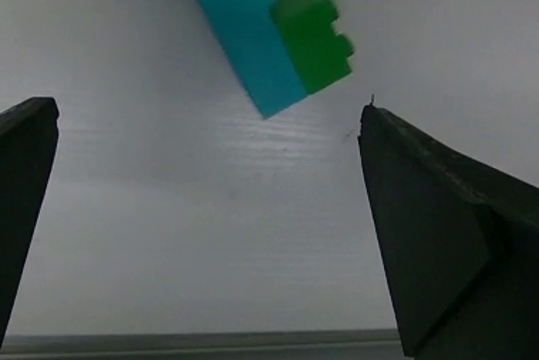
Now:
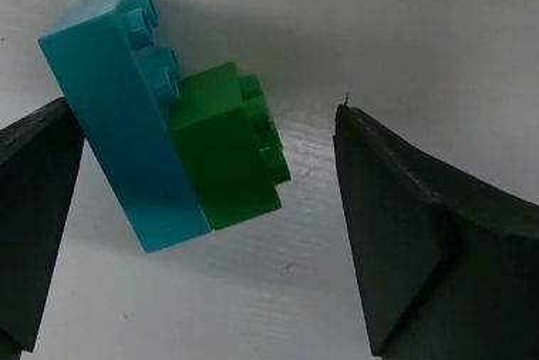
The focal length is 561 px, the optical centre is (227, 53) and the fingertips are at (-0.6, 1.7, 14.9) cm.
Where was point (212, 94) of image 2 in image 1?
[295, 1]
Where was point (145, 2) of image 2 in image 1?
out of view
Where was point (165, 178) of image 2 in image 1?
[275, 59]
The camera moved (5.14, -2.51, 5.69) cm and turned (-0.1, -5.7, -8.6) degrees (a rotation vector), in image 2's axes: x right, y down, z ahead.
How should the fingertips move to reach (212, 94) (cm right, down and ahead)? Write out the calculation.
Same point in image 1: (295, 1)
Lens distortion: small
With the camera's turn undone = (295, 1) rotated by (0.1, 5.7, 8.6) degrees = (360, 14)
Disparity in x = 360 - 212 = 148 px
Pixels from centre = 360 - 227 = 133 px
Depth = (focal length × move right - pixels from centre × move ahead) / disparity = (561 × 5.14 - 133 × 5.69) / 148 = (2883.54 - 756.77) / 148 = 2126.77 / 148 = 14.4 cm
Right of the camera = (x - centre x) × depth / focal length = (212 - 227) × 14.4 / 561 = -0.4 cm
Down from the camera = (y - centre y) × depth / focal length = (94 - 53) × 14.4 / 561 = 1.1 cm
Offset = (right, down, depth) - fingertips = (-0.4, 1.1, 14.4) - (-0.6, 1.7, 14.9) = (0.2, -0.6, -0.5) cm
Would closing now pinch that exact spot? yes
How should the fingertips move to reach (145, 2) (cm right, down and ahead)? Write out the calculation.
Same point in image 1: out of view, so can't triangulate
Depth ≈ 14.8 cm
Right of the camera = (x - centre x) × depth / focal length = (145 - 227) × 14.8 / 561 = -2.2 cm
Down from the camera = (y - centre y) × depth / focal length = (2 - 53) × 14.8 / 561 = -1.3 cm
Offset = (right, down, depth) - fingertips = (-2.2, -1.3, 14.8) - (-0.6, 1.7, 14.9) = (-1.6, -3.0, -0.1) cm
Would closing now pinch that exact spot? no
